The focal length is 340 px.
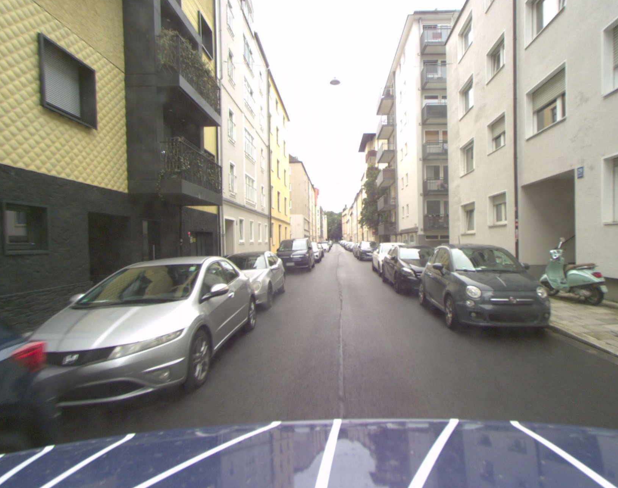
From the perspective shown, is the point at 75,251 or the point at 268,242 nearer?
the point at 75,251

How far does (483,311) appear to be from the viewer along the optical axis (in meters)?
5.15

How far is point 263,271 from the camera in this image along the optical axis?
10.6 meters

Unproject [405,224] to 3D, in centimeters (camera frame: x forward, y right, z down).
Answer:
(3175, 920, -180)

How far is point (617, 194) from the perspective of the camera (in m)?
6.90

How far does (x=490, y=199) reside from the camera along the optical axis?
43.3ft

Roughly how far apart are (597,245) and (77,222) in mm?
11570

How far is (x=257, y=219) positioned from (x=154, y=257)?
44.9 ft

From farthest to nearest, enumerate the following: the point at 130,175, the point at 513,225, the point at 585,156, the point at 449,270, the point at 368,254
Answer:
the point at 368,254 → the point at 513,225 → the point at 130,175 → the point at 585,156 → the point at 449,270

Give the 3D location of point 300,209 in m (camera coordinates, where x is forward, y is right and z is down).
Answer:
(56.40, -1.06, -5.51)

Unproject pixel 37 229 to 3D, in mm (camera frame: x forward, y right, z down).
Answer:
(7064, -5110, -269)

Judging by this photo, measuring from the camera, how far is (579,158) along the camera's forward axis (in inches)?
307

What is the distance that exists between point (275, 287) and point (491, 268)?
18.0 ft

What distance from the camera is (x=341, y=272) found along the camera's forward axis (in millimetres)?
18004

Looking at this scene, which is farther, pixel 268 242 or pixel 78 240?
pixel 268 242

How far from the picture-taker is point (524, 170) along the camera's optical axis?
1039 cm

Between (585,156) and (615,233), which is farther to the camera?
(585,156)

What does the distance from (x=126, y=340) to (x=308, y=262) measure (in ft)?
49.5

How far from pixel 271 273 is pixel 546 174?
26.9 feet

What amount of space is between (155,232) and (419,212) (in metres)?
20.3

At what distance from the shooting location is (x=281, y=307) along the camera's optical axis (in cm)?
953

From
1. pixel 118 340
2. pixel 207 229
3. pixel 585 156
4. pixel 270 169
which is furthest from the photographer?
pixel 270 169

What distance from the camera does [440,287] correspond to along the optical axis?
6.37m
